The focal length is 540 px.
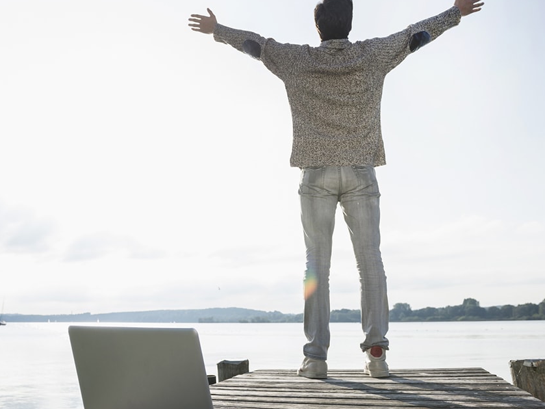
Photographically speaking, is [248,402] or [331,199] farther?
[331,199]

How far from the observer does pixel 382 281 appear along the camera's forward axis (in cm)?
406

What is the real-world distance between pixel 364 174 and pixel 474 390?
1658 mm

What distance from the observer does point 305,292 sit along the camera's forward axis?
13.4ft

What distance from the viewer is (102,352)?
6.41ft

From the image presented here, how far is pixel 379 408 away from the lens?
2821mm

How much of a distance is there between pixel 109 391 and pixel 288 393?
5.35ft

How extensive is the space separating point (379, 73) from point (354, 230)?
4.01 ft

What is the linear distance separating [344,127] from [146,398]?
2815mm

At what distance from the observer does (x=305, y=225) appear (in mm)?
4175

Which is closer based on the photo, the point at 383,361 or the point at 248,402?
the point at 248,402

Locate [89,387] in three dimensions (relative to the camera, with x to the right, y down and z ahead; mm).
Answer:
(-710, 710, 2091)

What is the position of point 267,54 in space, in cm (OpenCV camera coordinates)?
(-4, -120, 434)

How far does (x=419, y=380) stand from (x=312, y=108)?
6.98 feet

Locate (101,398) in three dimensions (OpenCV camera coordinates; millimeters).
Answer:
(-651, 740, 2058)

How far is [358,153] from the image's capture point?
4.15 meters

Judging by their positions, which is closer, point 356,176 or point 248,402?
point 248,402

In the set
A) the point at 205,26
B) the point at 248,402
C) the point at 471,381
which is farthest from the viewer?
the point at 205,26

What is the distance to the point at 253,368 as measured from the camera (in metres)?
28.9

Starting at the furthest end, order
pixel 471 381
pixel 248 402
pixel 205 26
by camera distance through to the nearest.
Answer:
pixel 205 26, pixel 471 381, pixel 248 402

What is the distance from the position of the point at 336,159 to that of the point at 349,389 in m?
1.65

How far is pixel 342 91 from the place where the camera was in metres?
4.17

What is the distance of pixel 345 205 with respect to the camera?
417 cm
